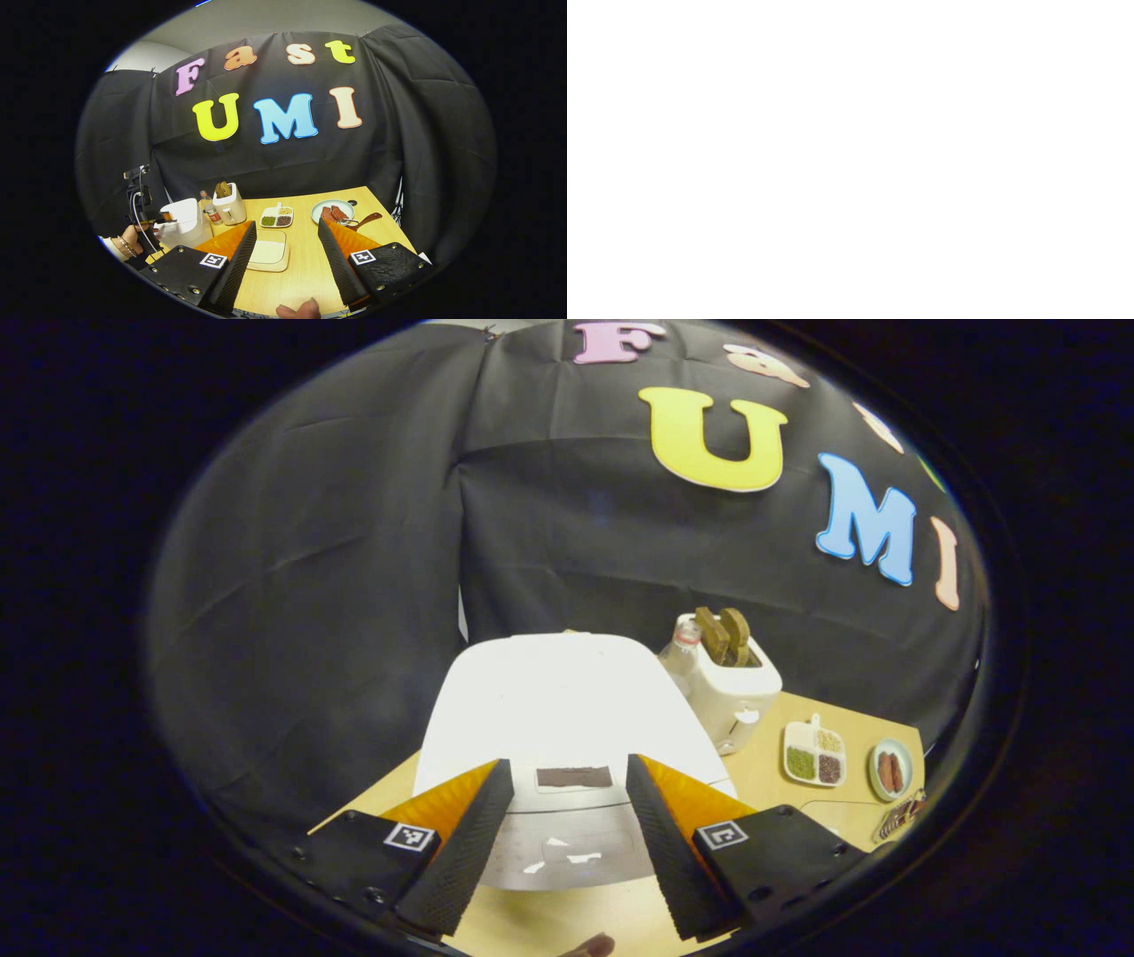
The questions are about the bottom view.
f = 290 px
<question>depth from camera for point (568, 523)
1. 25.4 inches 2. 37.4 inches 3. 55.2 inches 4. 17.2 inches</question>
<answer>1.</answer>
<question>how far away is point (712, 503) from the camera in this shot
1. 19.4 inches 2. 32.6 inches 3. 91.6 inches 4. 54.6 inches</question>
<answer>1.</answer>
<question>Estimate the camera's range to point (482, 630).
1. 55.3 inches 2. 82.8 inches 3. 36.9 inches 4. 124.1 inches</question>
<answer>3.</answer>
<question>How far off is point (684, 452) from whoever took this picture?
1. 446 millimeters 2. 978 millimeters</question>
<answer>1.</answer>
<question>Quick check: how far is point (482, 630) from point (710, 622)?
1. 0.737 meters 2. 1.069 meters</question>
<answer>1.</answer>
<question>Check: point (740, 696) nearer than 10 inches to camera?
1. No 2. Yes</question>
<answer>1.</answer>
